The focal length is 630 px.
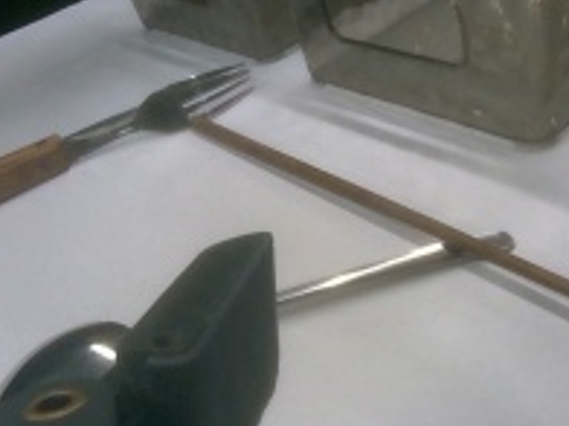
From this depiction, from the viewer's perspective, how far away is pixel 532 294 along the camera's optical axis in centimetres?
19.6

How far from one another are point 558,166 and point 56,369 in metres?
0.198

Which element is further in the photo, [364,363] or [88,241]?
[88,241]

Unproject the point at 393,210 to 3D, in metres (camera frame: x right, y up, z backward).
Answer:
(0.043, 0.001, -0.245)

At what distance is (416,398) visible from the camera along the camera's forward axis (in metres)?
0.180

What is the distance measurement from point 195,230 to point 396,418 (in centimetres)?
13.0

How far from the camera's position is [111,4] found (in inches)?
21.33

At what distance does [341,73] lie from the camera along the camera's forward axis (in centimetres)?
32.4

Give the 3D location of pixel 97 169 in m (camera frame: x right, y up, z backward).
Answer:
(-0.091, 0.021, -0.338)

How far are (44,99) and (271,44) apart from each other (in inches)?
5.82

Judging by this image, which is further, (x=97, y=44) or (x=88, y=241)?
(x=97, y=44)

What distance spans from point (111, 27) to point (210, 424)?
1.551 ft

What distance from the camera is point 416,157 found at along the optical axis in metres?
0.271

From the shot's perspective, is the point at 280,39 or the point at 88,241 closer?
the point at 88,241

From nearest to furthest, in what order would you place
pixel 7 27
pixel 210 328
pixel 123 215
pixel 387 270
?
pixel 210 328, pixel 387 270, pixel 123 215, pixel 7 27

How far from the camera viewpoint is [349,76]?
0.319 metres

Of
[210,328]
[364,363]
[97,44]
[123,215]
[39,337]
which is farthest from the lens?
[97,44]

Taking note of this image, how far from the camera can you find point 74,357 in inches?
8.84

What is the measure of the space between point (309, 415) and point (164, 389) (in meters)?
0.128

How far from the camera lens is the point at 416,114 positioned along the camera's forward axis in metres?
0.298

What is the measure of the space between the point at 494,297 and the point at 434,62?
11.3 cm

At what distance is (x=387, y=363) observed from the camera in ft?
0.632

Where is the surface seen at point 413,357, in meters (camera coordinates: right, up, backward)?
(0.040, -0.045, -0.191)
